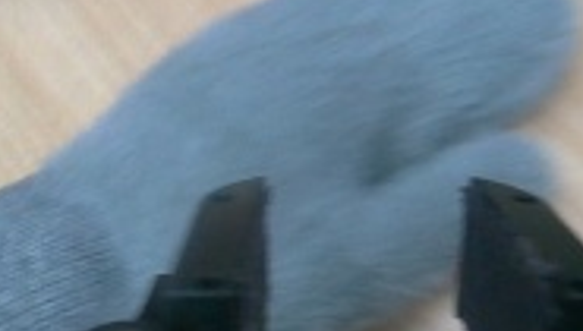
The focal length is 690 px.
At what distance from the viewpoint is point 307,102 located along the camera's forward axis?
18.3 centimetres

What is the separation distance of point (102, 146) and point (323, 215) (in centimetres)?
6.2

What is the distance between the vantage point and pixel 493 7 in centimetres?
20.5

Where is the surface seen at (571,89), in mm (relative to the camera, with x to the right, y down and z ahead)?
(90, -24, 220)

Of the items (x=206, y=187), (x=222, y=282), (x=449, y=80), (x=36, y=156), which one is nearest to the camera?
(x=222, y=282)

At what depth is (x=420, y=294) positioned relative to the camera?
0.170 meters

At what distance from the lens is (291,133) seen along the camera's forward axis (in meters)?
0.178

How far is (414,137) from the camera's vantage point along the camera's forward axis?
185mm

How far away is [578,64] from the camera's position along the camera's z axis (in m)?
0.225

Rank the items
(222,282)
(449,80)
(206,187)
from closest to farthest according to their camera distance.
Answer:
(222,282) → (206,187) → (449,80)

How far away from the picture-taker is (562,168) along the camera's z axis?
0.204 meters

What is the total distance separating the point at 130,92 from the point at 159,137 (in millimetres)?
21

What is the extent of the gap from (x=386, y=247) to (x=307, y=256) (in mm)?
20

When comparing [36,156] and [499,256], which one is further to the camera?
[36,156]

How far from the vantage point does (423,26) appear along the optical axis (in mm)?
201

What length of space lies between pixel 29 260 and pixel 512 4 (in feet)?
0.499

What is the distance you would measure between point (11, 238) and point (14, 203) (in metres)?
0.013

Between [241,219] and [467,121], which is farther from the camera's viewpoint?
[467,121]

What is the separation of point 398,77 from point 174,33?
0.295 ft

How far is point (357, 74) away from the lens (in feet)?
0.624

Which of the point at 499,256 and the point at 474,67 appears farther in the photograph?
the point at 474,67

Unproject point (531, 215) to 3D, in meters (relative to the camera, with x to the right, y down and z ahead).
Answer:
(0.032, 0.007, 0.091)

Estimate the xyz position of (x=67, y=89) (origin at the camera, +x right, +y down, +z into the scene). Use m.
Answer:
(-0.075, -0.025, 0.231)
